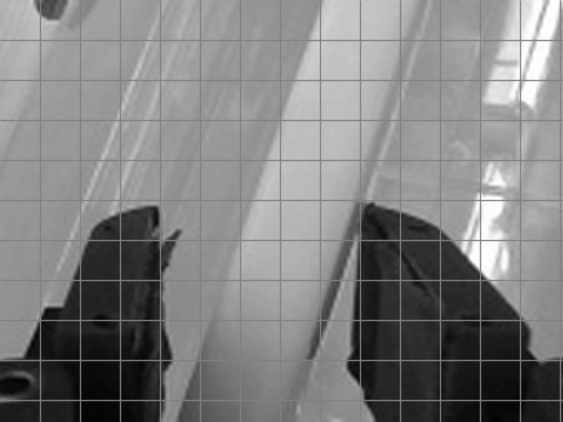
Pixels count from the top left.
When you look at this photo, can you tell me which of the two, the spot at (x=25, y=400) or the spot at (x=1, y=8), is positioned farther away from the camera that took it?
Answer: The spot at (x=1, y=8)
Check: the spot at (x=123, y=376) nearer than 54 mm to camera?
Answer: Nope
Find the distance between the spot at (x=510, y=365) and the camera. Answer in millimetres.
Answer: ~77 mm
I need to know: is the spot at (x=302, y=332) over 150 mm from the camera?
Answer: Nope
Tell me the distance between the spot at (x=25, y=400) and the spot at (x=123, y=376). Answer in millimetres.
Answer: ~12 mm
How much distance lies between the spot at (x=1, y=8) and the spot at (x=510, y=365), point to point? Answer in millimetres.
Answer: ~470 mm
